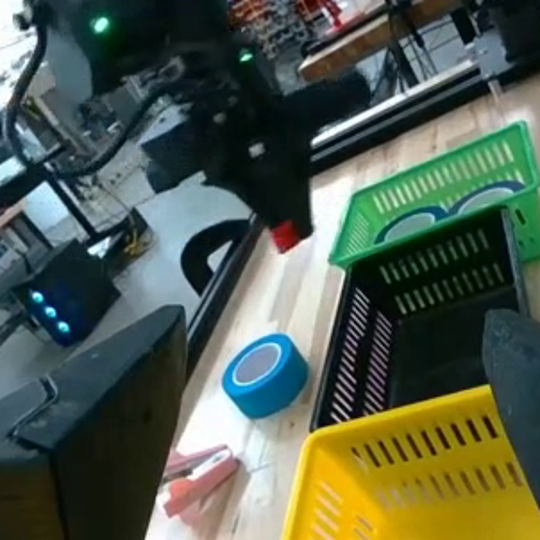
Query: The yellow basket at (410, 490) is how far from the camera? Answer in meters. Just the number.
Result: 0.273
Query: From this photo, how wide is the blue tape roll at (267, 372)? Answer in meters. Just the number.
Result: 0.057
